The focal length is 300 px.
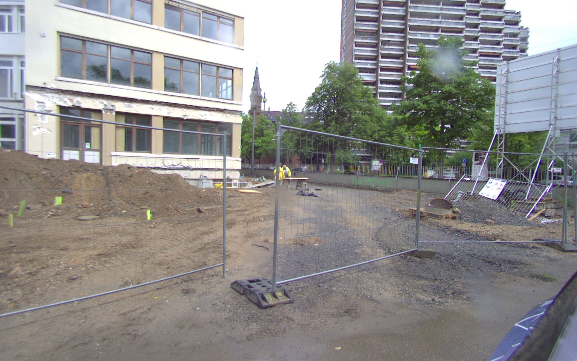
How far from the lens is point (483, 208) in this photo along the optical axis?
9.43 metres

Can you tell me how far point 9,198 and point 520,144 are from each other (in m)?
42.8

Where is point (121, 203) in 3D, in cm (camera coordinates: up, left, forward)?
(-76, 497, 909)

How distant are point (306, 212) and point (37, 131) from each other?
1721cm

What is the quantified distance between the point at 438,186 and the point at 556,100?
6990mm

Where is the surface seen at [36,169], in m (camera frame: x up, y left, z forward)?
(0.23, 8.10, 9.73)

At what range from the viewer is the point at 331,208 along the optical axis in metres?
11.6

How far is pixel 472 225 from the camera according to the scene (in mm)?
8065

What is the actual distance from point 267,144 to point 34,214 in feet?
117

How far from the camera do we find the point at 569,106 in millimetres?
13012

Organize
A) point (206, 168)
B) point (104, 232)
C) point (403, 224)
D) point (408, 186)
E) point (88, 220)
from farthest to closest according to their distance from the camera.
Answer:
point (206, 168) → point (408, 186) → point (403, 224) → point (88, 220) → point (104, 232)

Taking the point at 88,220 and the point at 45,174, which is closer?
the point at 88,220

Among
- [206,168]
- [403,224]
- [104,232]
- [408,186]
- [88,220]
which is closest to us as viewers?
[104,232]

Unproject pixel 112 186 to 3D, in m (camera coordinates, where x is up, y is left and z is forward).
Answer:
(-0.33, 5.95, 10.29)

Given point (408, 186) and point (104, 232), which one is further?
point (408, 186)

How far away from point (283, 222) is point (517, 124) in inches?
531

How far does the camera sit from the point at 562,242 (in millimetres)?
6267

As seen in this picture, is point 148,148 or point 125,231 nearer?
point 125,231

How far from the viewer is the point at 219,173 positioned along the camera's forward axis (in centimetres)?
2302

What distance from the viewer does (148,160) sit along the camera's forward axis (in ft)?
67.1

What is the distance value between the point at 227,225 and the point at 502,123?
50.0 feet

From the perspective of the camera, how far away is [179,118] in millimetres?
21631

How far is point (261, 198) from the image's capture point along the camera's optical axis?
1400 centimetres
